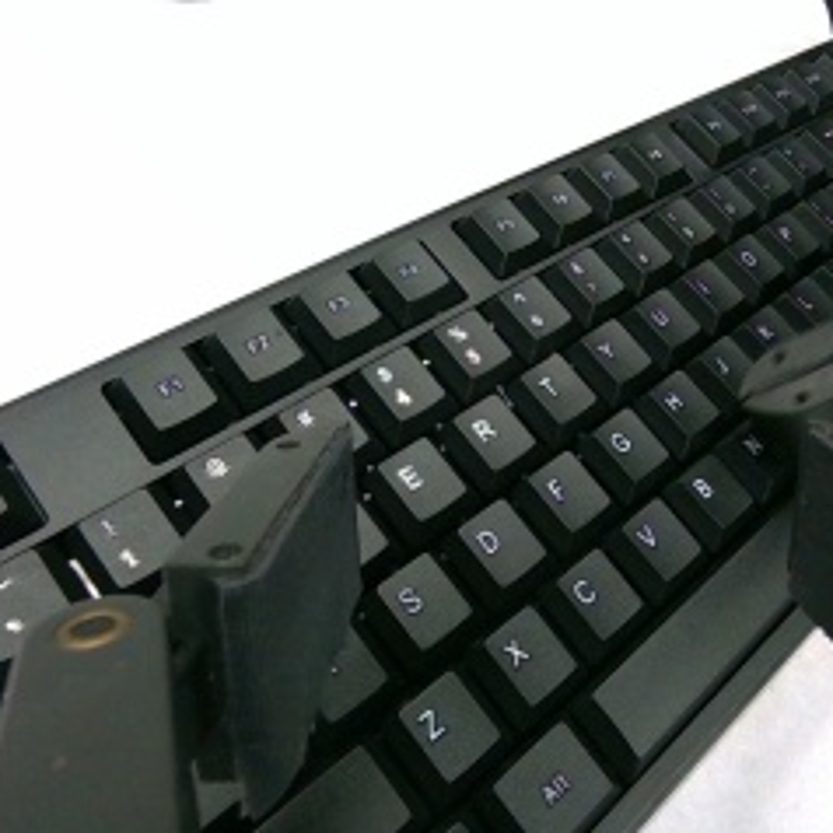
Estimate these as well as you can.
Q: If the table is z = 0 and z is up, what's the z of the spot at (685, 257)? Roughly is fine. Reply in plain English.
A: Measured up from the table, the spot at (685, 257) is at 2 cm.
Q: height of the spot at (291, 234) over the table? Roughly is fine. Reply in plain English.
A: Measured up from the table, the spot at (291, 234) is at 0 cm.
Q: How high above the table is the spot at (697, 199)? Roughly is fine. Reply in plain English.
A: The spot at (697, 199) is 2 cm above the table.
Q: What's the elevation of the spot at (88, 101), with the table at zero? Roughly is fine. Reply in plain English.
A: Relative to the table, the height of the spot at (88, 101) is 0 cm.
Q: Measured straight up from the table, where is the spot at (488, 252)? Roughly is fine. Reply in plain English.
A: Measured up from the table, the spot at (488, 252) is at 2 cm.
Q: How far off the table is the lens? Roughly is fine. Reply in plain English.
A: The camera is 15 cm above the table.
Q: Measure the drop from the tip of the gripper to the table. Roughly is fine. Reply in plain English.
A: The fingertips are 6 cm off the table.
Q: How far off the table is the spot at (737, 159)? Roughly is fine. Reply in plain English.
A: The spot at (737, 159) is 2 cm above the table.
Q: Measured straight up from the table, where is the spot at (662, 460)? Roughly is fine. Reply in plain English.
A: Relative to the table, the height of the spot at (662, 460) is 2 cm.
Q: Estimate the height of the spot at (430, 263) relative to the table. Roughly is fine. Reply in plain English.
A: The spot at (430, 263) is 2 cm above the table.
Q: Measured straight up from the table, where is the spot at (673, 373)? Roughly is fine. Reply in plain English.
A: The spot at (673, 373) is 2 cm above the table.
